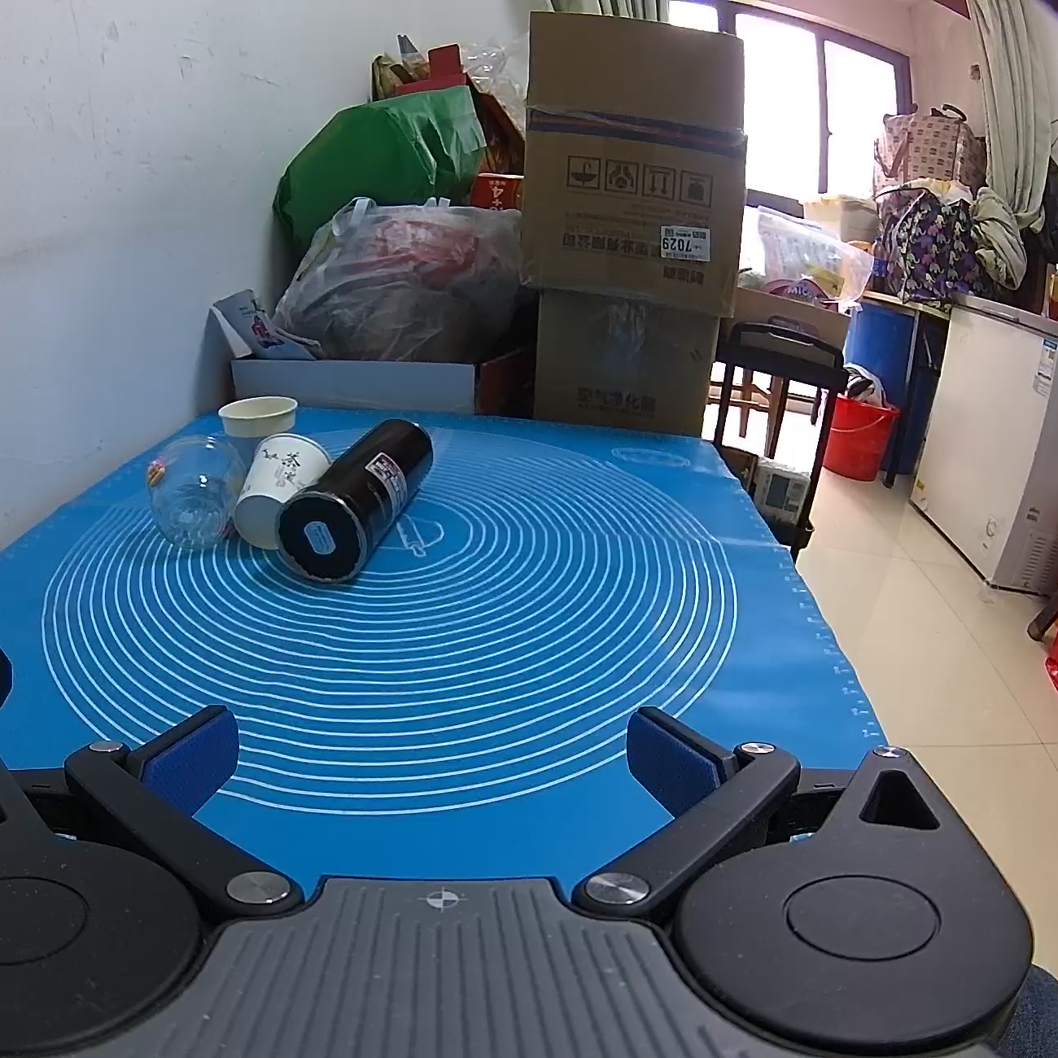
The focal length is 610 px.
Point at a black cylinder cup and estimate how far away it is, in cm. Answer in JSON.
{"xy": [333, 523], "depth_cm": 38.3}
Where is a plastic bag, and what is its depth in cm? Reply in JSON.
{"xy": [387, 281], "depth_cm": 75.7}
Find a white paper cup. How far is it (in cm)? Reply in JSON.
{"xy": [288, 465], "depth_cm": 44.0}
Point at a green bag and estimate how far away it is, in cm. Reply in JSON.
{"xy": [410, 148], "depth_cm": 73.6}
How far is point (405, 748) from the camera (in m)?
0.278
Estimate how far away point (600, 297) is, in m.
0.702
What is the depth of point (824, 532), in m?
1.551
